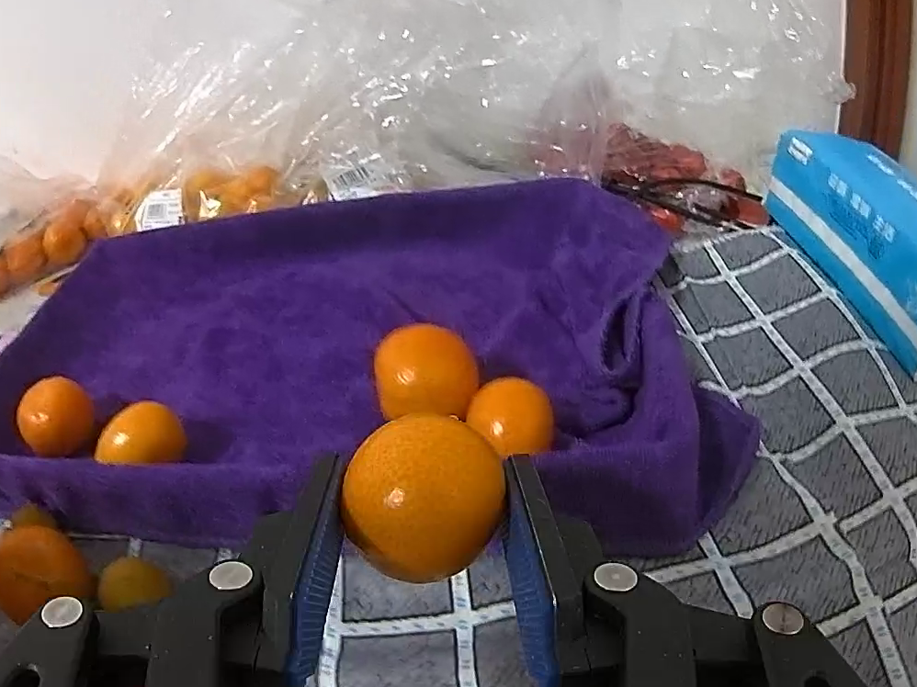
The big orange at (424, 486) width? Answer in centimeters.
about 3.1 centimetres

Which of the big orange at (424, 486) and the blue tissue pack is at the front, depth-wise?
the big orange

Checking: how far is the smaller orange at (52, 415) from my camera right now? Answer in centimeters.
about 21.7 centimetres

